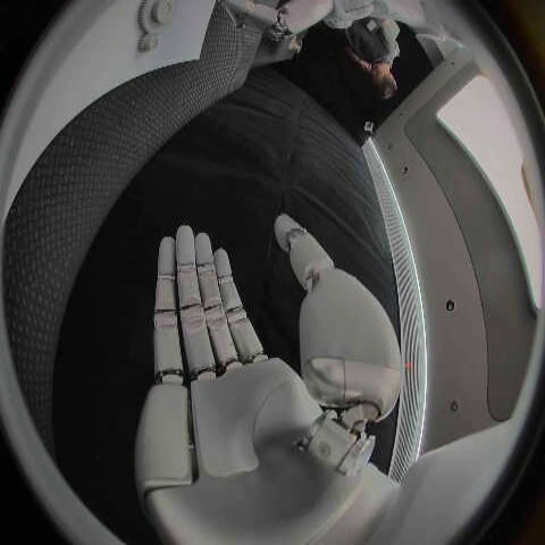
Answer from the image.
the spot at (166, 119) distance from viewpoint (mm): 192
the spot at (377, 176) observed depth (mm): 2065
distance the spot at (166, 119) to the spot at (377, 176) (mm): 3015
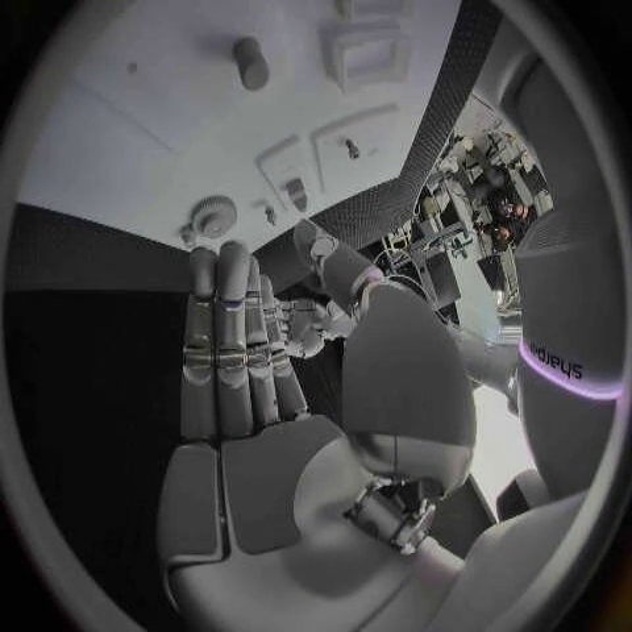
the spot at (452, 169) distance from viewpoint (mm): 1377
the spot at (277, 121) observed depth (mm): 131
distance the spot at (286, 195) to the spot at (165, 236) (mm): 182
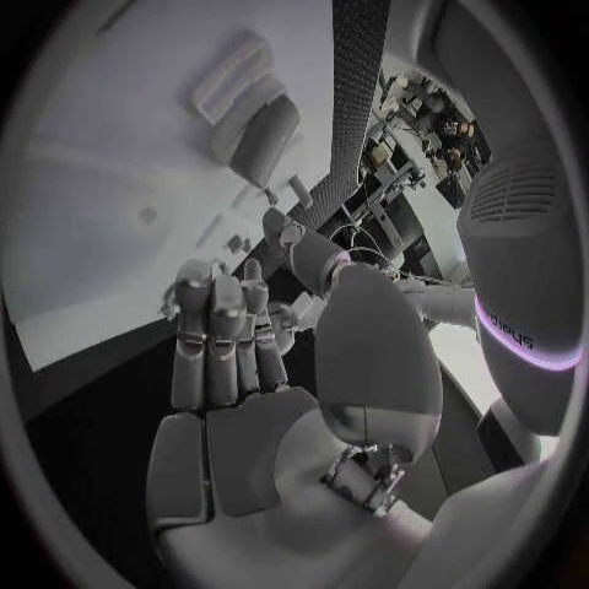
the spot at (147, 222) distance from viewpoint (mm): 109
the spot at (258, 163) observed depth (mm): 113
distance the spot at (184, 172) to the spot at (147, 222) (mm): 50
